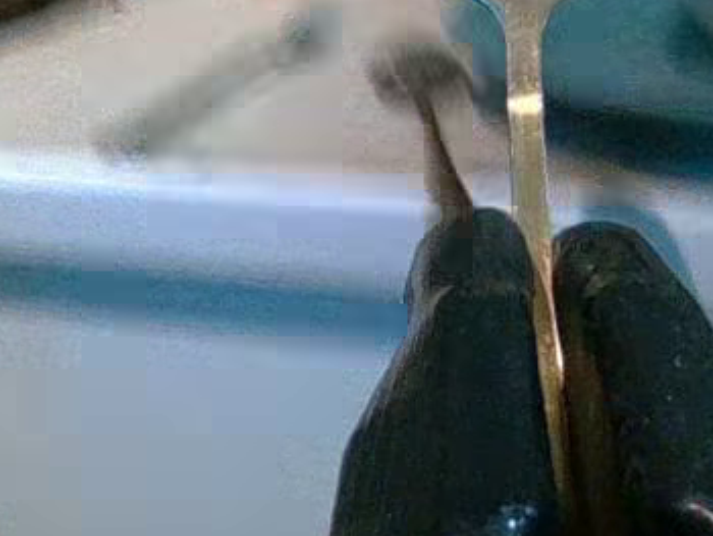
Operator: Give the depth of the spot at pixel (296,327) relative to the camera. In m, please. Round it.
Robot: That's 0.32 metres.
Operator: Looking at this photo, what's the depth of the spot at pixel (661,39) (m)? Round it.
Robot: Roughly 0.33 metres.
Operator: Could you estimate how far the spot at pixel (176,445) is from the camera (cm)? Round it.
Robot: 40 centimetres from the camera.
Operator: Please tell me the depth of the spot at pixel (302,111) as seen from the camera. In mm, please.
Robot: Approximately 355 millimetres.
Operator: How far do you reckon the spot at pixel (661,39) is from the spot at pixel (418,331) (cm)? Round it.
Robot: About 30 centimetres, straight-line.
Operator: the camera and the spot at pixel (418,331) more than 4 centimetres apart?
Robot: yes
